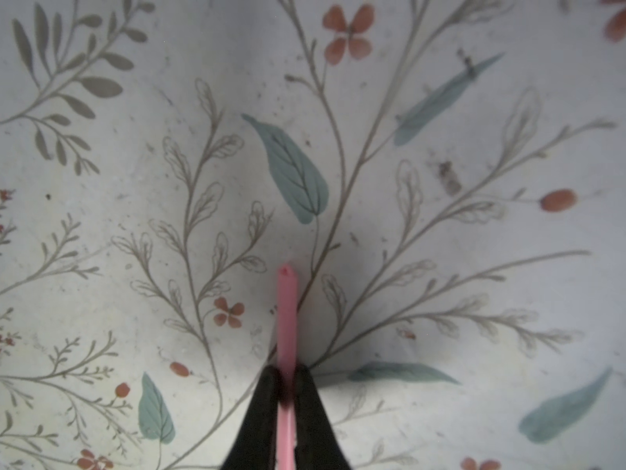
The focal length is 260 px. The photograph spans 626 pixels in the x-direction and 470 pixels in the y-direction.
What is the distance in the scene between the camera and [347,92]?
72 millimetres

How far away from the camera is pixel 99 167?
0.269 ft

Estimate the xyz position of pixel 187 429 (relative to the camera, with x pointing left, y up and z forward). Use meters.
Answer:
(0.053, -0.076, 0.107)

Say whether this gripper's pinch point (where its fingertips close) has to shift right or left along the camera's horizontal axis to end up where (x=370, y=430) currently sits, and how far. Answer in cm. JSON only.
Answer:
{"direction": "right", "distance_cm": 2.9}

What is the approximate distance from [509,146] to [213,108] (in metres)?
0.082

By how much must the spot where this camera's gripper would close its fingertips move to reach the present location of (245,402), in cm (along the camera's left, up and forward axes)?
(1.8, -1.1, 0.5)

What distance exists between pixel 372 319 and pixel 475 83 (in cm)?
6.8

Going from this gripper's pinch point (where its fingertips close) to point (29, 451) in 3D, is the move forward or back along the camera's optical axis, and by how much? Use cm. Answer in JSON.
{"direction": "forward", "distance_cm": 2.4}

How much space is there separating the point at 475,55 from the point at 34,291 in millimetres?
168

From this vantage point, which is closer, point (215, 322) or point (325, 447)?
point (325, 447)

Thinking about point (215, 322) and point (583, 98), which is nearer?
point (583, 98)

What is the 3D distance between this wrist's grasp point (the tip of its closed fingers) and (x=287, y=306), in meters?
0.028

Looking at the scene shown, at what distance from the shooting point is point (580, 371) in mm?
88

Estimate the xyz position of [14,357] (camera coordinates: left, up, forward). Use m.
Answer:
(0.133, -0.051, 0.106)

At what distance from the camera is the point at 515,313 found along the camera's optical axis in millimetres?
84

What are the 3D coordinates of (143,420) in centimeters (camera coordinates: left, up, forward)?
(7.3, -7.5, 10.8)

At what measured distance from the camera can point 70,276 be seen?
9.3 cm

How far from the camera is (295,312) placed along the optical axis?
88 millimetres

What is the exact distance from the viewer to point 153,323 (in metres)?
0.096

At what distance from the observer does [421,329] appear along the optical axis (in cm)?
8.8

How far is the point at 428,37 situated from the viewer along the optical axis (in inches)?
2.68

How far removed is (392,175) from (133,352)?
0.114 metres

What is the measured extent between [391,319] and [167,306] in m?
0.079
